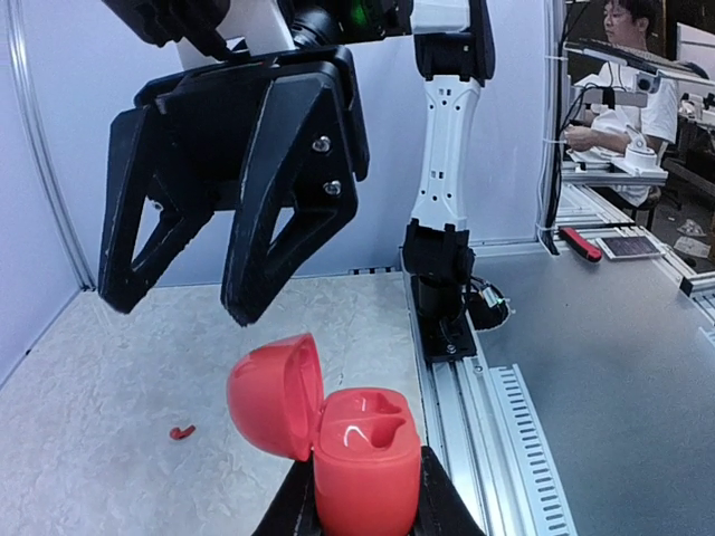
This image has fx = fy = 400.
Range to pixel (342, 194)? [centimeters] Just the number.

16.1

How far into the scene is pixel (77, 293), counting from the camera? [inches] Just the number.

30.3

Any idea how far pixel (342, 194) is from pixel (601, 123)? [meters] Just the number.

1.515

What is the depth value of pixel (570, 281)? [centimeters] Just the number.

61.1

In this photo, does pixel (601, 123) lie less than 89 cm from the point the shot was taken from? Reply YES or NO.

NO

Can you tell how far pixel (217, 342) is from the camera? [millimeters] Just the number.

566

